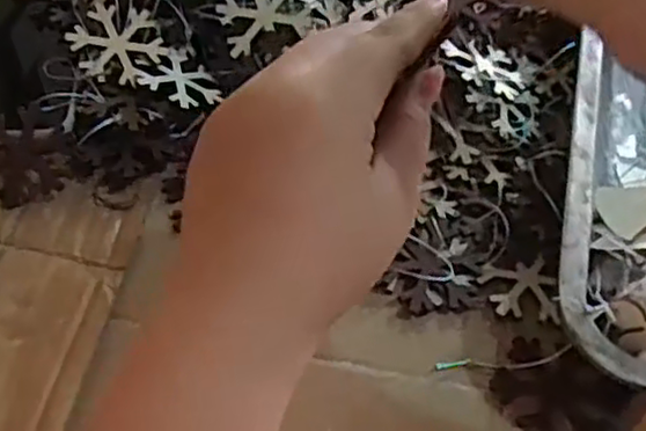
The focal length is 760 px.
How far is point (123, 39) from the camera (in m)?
0.434
